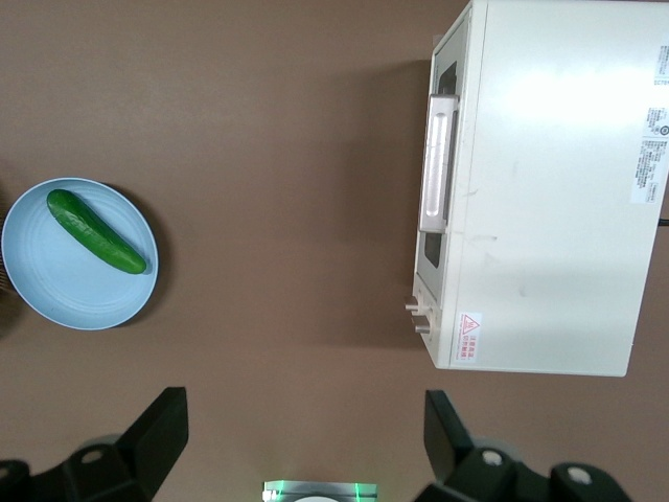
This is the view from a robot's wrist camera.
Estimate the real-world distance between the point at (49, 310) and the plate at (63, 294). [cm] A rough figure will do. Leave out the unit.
3
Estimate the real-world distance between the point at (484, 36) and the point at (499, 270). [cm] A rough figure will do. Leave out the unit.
22
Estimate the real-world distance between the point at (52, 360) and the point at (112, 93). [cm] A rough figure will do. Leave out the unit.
43
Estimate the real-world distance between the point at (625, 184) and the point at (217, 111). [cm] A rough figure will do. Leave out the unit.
50
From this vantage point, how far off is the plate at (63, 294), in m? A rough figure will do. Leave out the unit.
0.61
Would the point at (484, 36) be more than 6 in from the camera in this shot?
Yes
